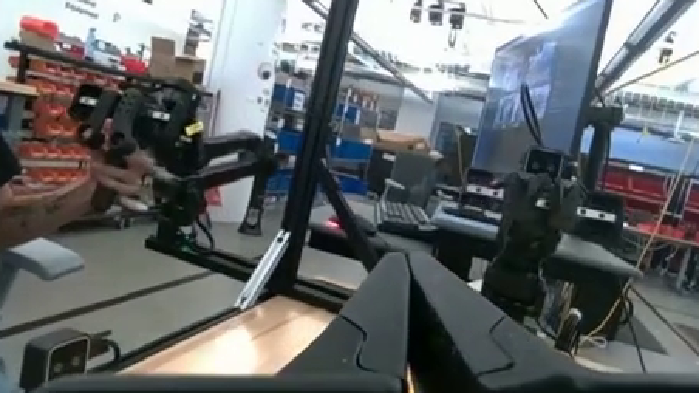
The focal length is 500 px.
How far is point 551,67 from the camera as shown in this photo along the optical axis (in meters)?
1.14

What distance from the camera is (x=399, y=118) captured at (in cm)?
491.2

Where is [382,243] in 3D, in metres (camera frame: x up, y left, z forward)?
(-0.107, -0.076, 1.145)

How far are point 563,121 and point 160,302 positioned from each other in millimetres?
2122

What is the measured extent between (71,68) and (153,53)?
77.2 cm

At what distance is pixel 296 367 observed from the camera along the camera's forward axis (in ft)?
0.20

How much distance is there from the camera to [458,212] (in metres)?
1.24

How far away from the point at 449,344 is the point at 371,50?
5.00 metres

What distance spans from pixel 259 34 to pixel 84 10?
1.40 metres

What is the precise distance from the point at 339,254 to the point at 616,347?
8.602 ft

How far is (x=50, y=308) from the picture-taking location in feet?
7.16

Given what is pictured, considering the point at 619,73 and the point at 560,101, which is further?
the point at 619,73

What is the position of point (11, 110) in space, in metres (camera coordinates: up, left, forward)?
(0.471, 1.851, 2.743)

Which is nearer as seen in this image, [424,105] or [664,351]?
[664,351]

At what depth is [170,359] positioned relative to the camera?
0.55 m

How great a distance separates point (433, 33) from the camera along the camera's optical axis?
4.76m

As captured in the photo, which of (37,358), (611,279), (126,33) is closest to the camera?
(37,358)

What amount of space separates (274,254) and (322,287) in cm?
11.7

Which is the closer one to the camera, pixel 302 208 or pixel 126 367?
pixel 126 367

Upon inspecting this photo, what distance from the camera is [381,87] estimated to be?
16.101 ft

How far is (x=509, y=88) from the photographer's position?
137.2 cm

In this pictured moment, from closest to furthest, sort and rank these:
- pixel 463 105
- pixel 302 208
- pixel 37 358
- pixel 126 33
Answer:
pixel 37 358
pixel 302 208
pixel 126 33
pixel 463 105

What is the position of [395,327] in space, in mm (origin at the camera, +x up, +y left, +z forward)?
(-19, -7, 72)
